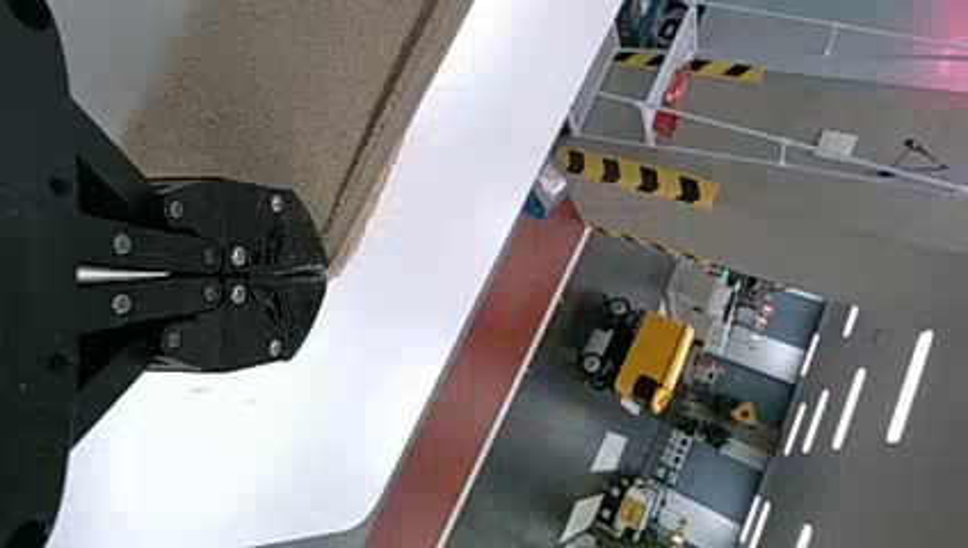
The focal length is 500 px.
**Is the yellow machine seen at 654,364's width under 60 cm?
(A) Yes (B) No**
(A)

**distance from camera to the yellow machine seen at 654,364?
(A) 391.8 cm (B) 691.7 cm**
(A)

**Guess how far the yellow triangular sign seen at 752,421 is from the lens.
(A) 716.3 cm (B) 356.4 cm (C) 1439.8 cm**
(B)

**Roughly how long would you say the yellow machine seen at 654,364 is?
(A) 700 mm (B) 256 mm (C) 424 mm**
(A)

